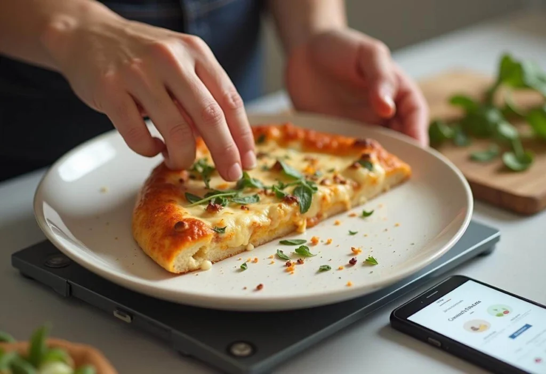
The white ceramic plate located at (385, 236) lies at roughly 71 centimetres from the camera.
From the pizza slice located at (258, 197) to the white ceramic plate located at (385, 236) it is 8 centimetres.
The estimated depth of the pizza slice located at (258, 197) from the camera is 73 centimetres.
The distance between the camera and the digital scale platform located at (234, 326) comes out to 62 centimetres.
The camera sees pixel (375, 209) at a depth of 76 centimetres.
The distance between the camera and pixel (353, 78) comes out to 91 centimetres.
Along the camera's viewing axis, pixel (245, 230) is 69 centimetres out.
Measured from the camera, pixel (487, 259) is 73 centimetres away.
